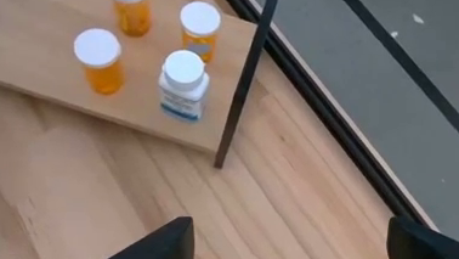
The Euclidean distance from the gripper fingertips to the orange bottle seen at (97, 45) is 0.374 metres.
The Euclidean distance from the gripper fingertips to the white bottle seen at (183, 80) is 0.313 metres.
